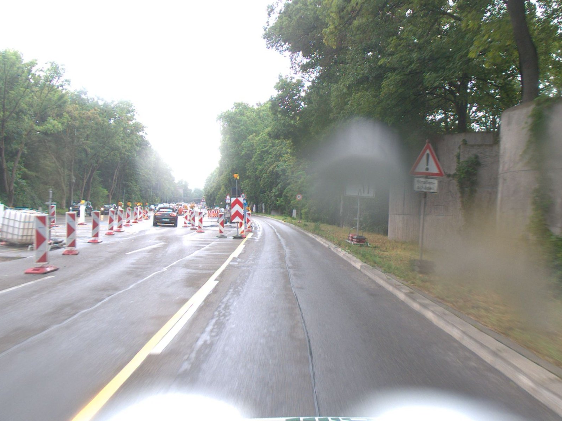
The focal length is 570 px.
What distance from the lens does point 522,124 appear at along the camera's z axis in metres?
13.1

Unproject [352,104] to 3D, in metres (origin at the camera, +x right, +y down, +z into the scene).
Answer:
(3.35, -4.69, 26.24)

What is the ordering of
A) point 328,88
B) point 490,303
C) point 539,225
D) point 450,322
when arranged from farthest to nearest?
1. point 328,88
2. point 539,225
3. point 490,303
4. point 450,322

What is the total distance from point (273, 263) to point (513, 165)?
676cm

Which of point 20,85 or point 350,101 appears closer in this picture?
point 350,101

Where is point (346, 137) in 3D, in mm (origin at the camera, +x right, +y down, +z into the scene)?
(3024, -3191, 25865)

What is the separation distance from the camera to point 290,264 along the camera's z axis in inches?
623

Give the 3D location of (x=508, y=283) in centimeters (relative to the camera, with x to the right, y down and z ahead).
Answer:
(458, 141, 1126)

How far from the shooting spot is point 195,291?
34.7 ft

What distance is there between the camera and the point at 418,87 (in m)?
25.4

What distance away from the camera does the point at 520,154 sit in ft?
42.6

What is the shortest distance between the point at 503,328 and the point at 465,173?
14.2 metres

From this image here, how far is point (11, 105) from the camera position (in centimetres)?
5828

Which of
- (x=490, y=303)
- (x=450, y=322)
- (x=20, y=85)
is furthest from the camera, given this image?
(x=20, y=85)

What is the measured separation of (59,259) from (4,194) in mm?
44115

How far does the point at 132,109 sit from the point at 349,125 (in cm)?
6036

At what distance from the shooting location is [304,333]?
718 centimetres

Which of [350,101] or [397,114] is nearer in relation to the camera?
[397,114]

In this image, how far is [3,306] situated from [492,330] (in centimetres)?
704

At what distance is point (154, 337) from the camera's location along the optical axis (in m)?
6.82

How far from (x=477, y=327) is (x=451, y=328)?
0.52 m

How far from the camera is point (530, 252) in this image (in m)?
12.3
